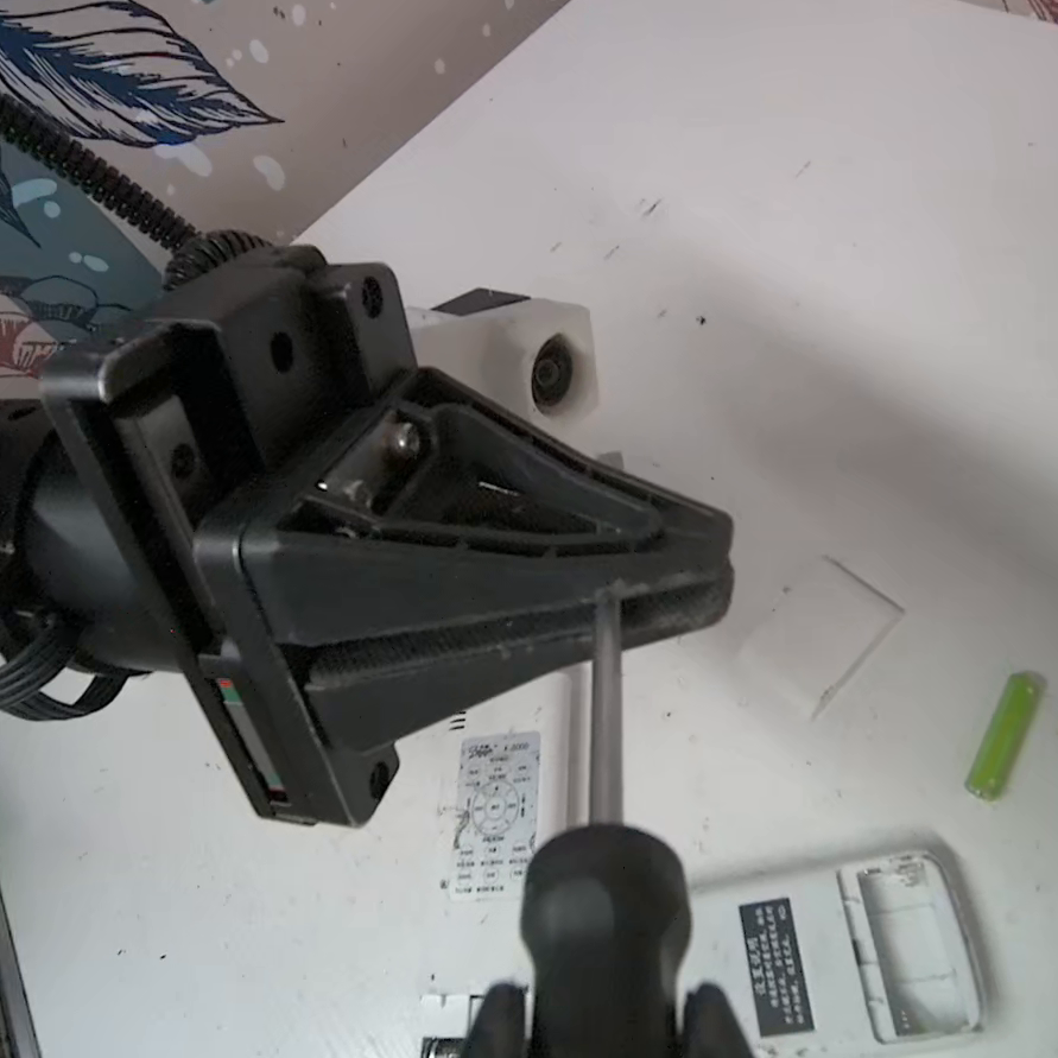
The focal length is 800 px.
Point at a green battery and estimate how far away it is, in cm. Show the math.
Pixel: (1024, 689)
Edge pixels: (980, 798), (1029, 672)
Size in pixels = √((1029 - 980)² + (798 - 672)²) = 135 px
Actual size ≈ 4.6 cm
Distance = focal length · actual size / size in pixels = 800 · 4.6 / 135 = 27.3 cm
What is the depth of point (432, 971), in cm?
31.1
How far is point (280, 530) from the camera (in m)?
0.129
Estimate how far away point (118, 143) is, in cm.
55.5
